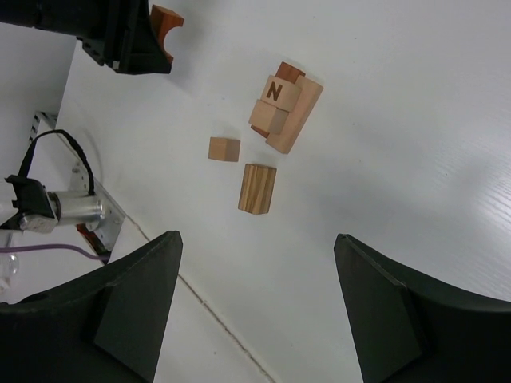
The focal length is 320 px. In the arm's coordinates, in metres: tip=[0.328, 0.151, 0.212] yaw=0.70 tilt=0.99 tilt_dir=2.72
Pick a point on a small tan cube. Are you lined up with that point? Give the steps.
Small tan cube: at (224, 149)
Spot straight below the gripper: (372, 214)
Gap right in the image ~ -0.179 m
Gap up in the image ~ 0.080 m
Image right, in the arm's axes = (cos(yaw), sin(yaw)) = (cos(0.70), sin(0.70)) = (0.765, 0.644)
Image up, in the arm's axes = (-sin(yaw), cos(yaw)) = (-0.644, 0.765)
Move = gap right * image right + gap up * image up = -0.179 * (0.765, 0.644) + 0.080 * (-0.644, 0.765) = (-0.188, -0.054) m
New position = tip + move = (0.328, 0.151) + (-0.188, -0.054) = (0.140, 0.097) m
Distance to move = sqrt((-0.188)**2 + (-0.054)**2) = 0.196 m
Lined up (within 0.02 m)? 0.196 >= 0.02, so no
